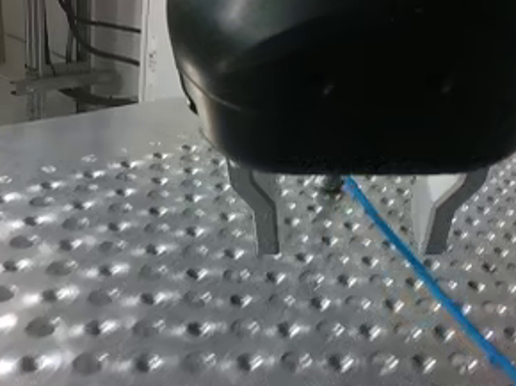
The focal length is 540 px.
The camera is 11.2 cm above the work surface.
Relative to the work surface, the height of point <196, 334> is 0.0 cm.
